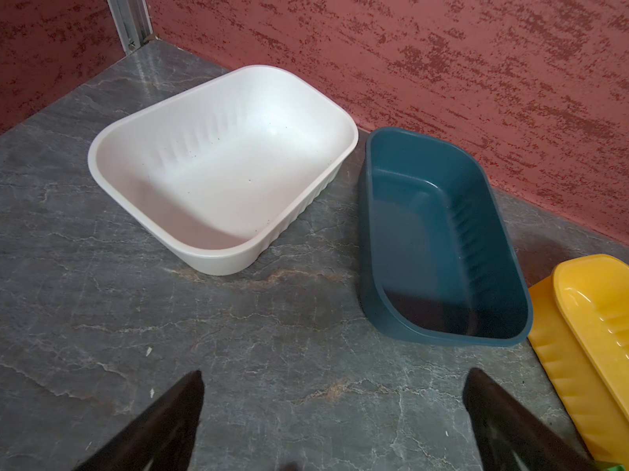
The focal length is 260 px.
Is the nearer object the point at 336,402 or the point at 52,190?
the point at 336,402

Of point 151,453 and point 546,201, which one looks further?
point 546,201

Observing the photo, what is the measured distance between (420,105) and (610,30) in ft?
0.684

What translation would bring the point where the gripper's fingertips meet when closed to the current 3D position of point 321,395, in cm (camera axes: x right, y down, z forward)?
(0.0, 7.8, 13.5)

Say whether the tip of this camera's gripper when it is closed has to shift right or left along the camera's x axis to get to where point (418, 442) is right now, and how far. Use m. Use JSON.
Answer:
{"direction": "right", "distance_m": 0.084}

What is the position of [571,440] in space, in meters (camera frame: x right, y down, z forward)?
(0.257, 0.192, 0.247)

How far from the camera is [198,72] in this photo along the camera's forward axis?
15.92 inches

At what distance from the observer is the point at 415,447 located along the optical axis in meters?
0.223

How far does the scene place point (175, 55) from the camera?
41.2 cm

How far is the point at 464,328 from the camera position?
27.9cm

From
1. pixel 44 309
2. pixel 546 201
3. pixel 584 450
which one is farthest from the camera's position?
pixel 546 201

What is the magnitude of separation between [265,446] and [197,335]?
98mm

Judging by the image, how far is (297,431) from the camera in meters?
0.214

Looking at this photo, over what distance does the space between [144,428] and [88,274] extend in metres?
0.226

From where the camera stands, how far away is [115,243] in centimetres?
25.9

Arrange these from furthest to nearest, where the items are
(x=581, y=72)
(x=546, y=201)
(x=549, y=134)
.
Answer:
1. (x=546, y=201)
2. (x=549, y=134)
3. (x=581, y=72)

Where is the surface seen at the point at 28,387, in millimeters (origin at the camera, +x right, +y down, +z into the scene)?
(-196, 98, 199)

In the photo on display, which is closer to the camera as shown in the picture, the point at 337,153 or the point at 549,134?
the point at 337,153

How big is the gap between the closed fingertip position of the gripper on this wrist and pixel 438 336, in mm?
144

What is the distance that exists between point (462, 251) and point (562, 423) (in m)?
0.189

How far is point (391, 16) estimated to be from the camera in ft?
1.075

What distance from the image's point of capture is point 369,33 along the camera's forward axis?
350 millimetres

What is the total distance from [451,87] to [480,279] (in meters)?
0.254

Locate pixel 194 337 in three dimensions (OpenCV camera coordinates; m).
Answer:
(-0.100, 0.080, 0.233)

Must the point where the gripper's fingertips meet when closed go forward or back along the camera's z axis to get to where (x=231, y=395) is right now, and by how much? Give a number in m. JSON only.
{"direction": "forward", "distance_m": 0.123}

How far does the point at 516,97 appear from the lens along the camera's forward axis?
1.130 ft

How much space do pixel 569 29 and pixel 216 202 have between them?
43.6 centimetres
